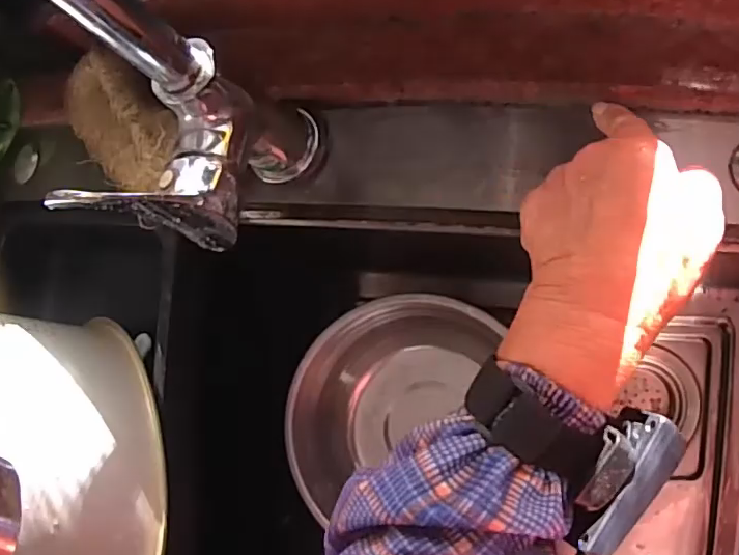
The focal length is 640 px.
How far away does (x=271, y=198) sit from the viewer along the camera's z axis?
16.43 inches

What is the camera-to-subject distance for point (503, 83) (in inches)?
14.03

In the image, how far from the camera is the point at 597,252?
252 mm

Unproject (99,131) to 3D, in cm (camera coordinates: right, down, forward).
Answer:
(-19.6, -9.8, 41.3)

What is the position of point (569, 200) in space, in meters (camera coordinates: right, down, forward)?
(0.088, -0.035, 0.272)

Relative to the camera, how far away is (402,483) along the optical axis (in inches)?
9.37

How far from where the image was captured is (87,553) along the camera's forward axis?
387 mm

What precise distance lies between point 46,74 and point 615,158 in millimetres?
568

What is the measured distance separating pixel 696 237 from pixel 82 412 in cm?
39.0

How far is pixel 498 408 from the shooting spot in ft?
0.811

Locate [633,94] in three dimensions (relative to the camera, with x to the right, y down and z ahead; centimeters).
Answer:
(14.7, -10.6, 33.1)

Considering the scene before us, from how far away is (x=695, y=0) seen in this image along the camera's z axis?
299mm

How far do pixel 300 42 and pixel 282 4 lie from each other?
0.035 m

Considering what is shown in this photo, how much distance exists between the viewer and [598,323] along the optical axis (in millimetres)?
245

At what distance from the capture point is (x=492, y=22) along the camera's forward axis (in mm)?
362
